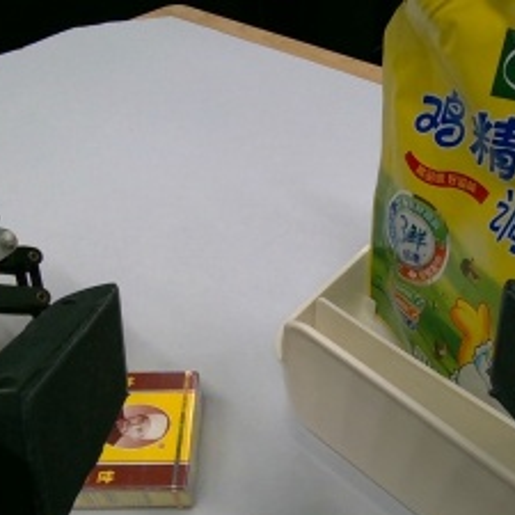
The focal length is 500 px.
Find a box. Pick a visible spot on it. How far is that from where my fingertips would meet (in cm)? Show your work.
Where the fingertips would meet: pixel (306, 303), depth ≈ 11.2 cm
Box: pixel (145, 472), depth ≈ 21.5 cm
Ahead = object depth - fingertip depth = 21.5 - 11.2 = 10.3 cm
Right of the fingertips ≈ -6.2 cm
Down from the fingertips ≈ 7.9 cm
Total distance = √(ahead² + right² + down²) = √(10.3² + (-6.2)² + 7.9²) = 14.4 cm
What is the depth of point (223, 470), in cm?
24.0
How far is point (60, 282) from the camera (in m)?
0.328
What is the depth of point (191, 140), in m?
0.443
